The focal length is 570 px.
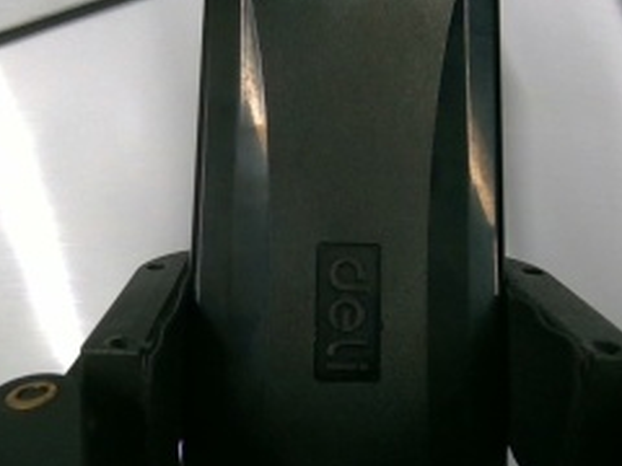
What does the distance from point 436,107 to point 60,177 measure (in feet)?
0.26

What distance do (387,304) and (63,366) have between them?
71mm

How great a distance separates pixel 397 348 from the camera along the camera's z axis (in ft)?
0.25

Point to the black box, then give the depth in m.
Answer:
[345, 200], 0.079 m

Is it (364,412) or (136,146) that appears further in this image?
(136,146)

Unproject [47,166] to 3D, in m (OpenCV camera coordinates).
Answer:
(-0.056, -0.014, 0.116)

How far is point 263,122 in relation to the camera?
0.08 meters

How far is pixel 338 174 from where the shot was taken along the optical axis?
8.0 centimetres

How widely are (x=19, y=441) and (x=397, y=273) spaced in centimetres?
5.0

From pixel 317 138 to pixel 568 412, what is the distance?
0.05m

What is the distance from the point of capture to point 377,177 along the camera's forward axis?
8.0 cm

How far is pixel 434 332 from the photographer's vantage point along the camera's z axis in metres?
0.08

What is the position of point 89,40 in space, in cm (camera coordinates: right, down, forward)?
(-4.8, -4.2, 12.1)

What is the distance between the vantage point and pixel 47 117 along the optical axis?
11.8 centimetres

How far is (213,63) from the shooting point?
82 millimetres

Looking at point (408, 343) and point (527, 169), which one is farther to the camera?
point (527, 169)

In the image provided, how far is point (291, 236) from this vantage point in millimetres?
78
